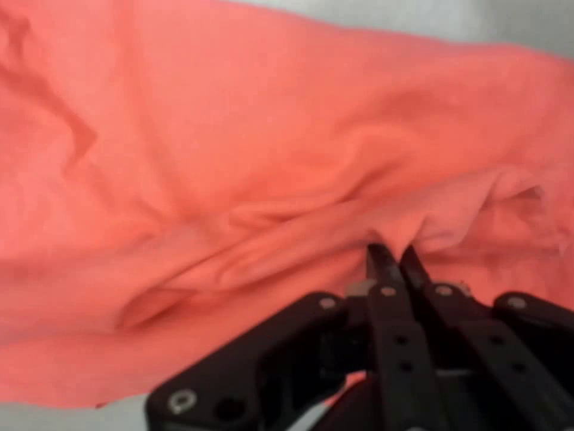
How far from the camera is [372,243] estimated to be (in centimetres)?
16.5

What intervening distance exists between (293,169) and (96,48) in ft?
0.407

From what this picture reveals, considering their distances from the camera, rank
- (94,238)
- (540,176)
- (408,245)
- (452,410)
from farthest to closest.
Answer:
(94,238), (540,176), (408,245), (452,410)

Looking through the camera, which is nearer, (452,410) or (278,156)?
(452,410)

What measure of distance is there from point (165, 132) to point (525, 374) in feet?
0.656

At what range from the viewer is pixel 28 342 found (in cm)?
27.1

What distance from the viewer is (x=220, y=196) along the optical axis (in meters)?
0.228

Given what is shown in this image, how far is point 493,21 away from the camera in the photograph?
0.726ft

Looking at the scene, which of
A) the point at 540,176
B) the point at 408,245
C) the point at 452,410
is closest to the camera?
the point at 452,410

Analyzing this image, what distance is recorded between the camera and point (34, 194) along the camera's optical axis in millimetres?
247

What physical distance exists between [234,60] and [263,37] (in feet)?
0.062

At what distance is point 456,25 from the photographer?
0.735 feet

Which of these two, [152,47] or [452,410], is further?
[152,47]

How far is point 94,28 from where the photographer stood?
23.8 cm

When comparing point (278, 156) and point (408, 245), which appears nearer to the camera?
point (408, 245)

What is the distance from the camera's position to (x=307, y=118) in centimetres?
21.3

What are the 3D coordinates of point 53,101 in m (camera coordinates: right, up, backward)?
(-0.125, 0.061, -0.242)

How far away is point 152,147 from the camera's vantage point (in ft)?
0.773

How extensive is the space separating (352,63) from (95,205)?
15.3cm

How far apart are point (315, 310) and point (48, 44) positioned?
0.216 metres

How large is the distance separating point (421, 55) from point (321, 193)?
80 millimetres

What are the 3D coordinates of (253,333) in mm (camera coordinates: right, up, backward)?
(-8, -29, -109)

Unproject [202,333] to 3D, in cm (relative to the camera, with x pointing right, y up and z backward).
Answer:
(-4.6, -6.5, -24.4)
